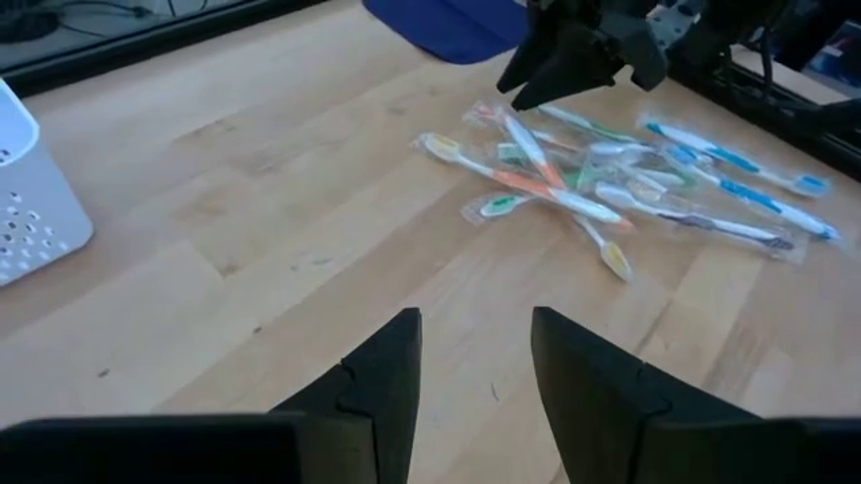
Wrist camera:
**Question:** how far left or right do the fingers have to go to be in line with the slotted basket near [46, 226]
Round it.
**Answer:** left by 10 inches

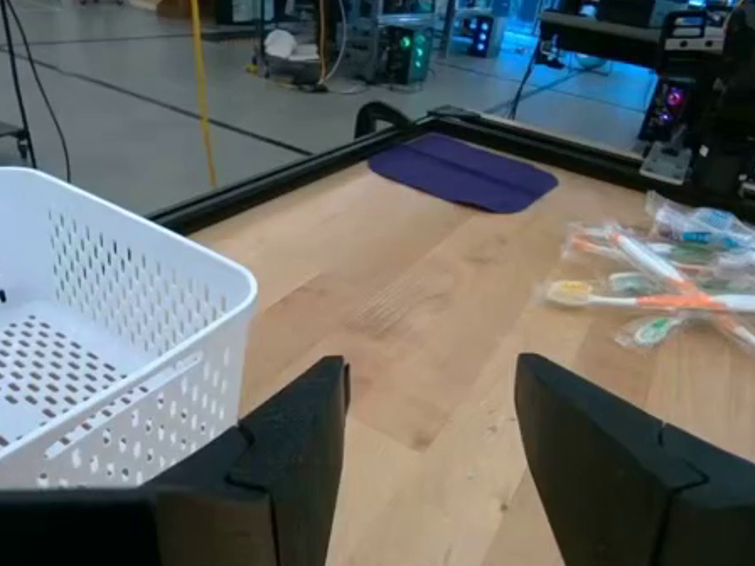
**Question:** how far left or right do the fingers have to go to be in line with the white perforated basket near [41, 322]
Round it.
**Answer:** left by 8 inches

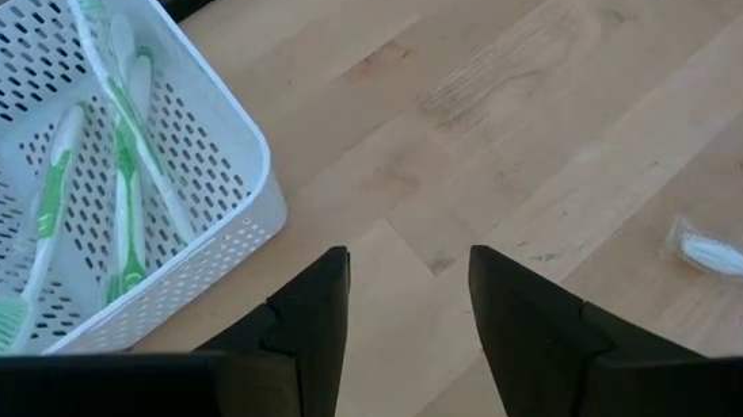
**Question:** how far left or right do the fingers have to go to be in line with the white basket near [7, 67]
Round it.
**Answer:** left by 9 inches

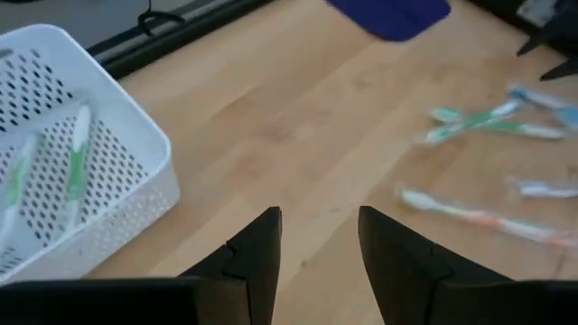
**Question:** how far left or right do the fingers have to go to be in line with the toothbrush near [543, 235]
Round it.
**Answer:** right by 10 inches

